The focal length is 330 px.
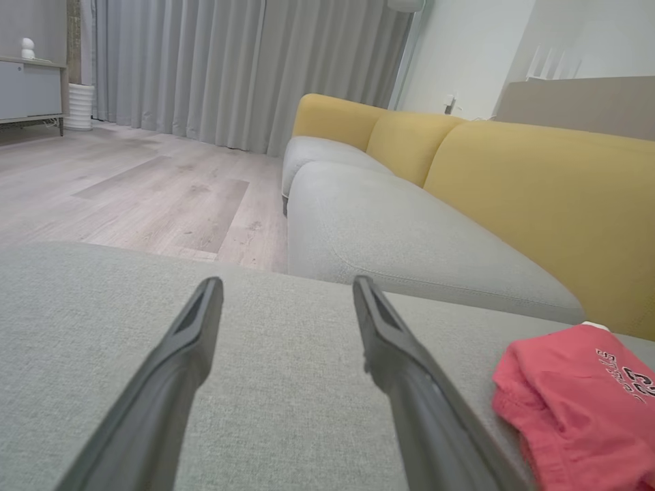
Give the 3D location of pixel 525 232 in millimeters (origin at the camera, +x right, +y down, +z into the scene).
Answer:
(541, -33, 983)

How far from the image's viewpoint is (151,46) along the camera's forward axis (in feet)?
9.781

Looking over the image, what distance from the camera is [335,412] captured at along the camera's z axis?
0.754 ft

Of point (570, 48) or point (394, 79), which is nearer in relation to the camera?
point (570, 48)

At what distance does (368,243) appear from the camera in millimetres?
676

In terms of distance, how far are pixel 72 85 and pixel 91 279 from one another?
2.924 metres

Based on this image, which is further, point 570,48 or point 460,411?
point 570,48

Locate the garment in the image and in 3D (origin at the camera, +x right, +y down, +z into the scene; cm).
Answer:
[593,402], at (17.7, 10.5, 23.2)

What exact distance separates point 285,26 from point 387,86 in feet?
3.671

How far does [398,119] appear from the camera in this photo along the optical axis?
2208mm

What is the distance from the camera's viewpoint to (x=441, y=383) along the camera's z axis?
71mm

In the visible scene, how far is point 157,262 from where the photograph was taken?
1.218 ft

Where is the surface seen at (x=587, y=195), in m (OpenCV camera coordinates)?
(0.598, -0.115, 0.837)

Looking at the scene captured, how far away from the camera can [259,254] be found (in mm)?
1289

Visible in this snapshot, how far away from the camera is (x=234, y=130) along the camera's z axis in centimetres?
332.3

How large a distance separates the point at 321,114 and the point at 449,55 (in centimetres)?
95.4

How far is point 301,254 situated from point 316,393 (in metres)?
0.567

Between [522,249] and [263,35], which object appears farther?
[263,35]
